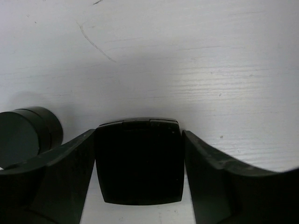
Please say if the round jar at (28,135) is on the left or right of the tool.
left
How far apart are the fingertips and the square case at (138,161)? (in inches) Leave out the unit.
0.9
